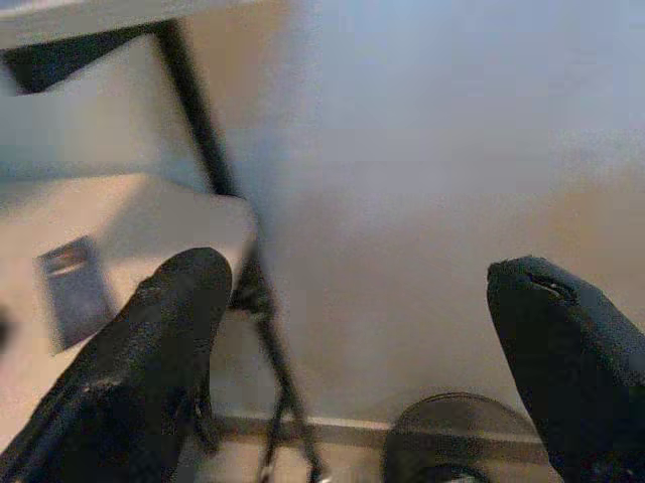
* **range to the spot at pixel (553, 22) (inches):** 12.1
* **distance from the spot at pixel (362, 18) to the spot at pixel (612, 146) (inches):** 9.9
* **viewer distance to the spot at pixel (194, 332) (inches):** 3.0
